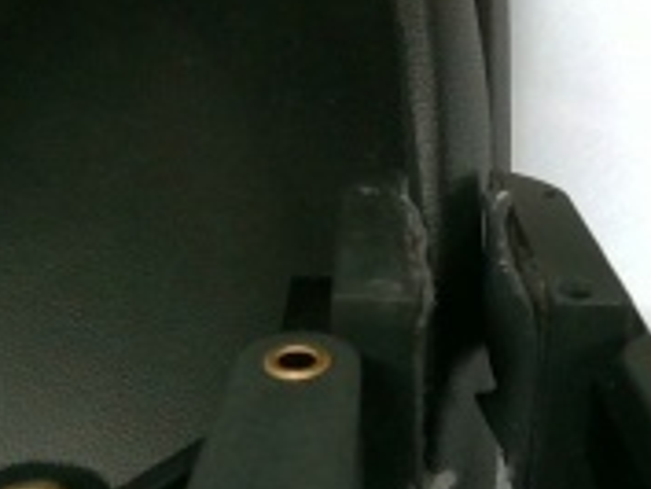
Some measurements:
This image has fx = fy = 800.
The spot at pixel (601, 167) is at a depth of 15.2 centimeters.
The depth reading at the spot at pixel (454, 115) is 9.4 centimeters.
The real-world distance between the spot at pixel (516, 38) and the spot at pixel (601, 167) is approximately 3.6 centimeters.
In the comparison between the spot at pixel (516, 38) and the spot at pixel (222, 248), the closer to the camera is the spot at pixel (222, 248).
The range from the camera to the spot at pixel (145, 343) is 13.3 centimeters.
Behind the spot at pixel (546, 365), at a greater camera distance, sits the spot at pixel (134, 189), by 7.6 centimeters.
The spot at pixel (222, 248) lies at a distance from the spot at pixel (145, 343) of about 2.1 centimeters.
